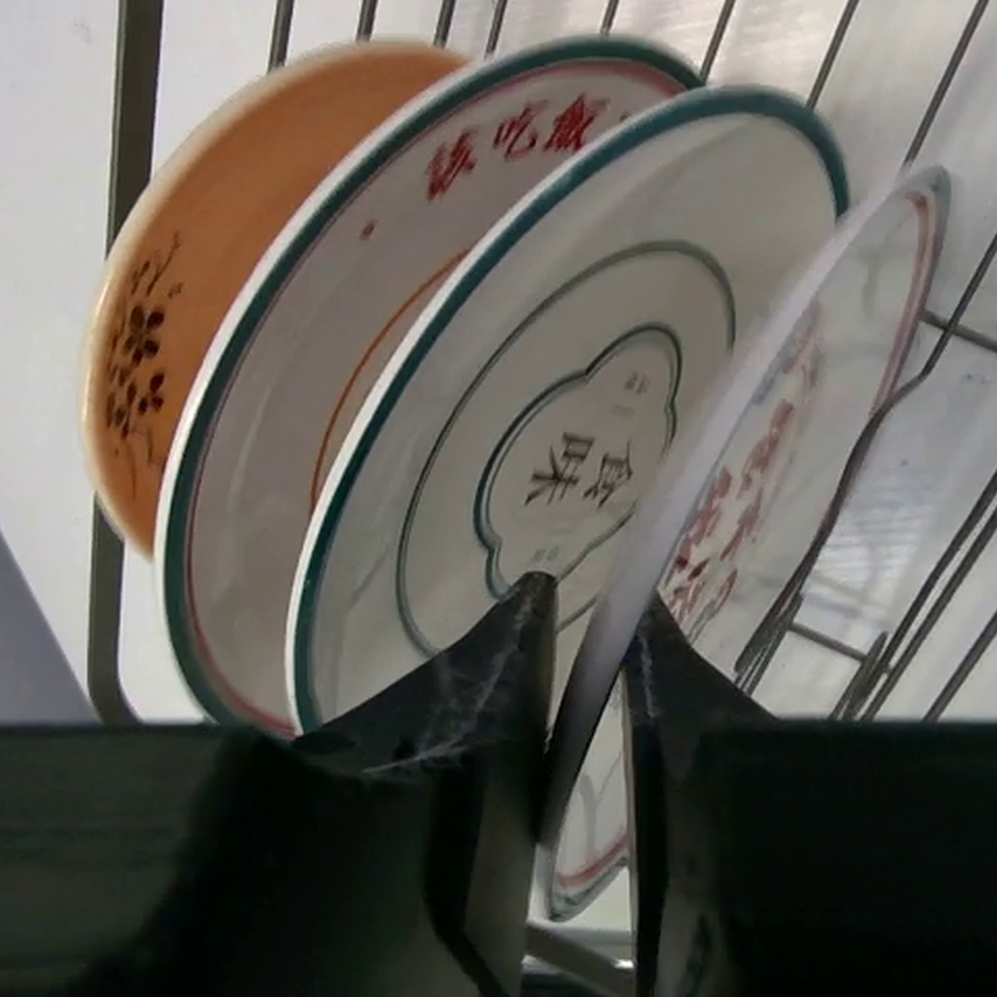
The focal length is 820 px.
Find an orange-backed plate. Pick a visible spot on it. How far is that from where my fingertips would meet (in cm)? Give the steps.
Where the fingertips would meet: pixel (585, 597), depth ≈ 14.9 cm
Orange-backed plate: pixel (248, 167), depth ≈ 16.2 cm
Forward = object depth - fingertip depth = 16.2 - 14.9 = 1.3 cm
Right of the fingertips ≈ -6.8 cm
Down from the fingertips ≈ -8.5 cm
Distance = sqrt(forward^2 + right^2 + down^2) = sqrt(1.3^2 + (-6.8)^2 + (-8.5)^2) = 11.0 cm
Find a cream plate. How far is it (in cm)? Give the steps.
Pixel: (349, 275)
Edges: (177, 655), (560, 42)
Span in pixels = sqrt((560 - 177)^2 + (655 - 42)^2) = 723 px
Actual span ≈ 12.9 cm
Depth = focal length * actual span / span in pixels = 820 * 12.9 / 723 = 14.6 cm
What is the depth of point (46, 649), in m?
0.42
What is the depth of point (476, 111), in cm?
13.7
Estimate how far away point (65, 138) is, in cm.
29.7
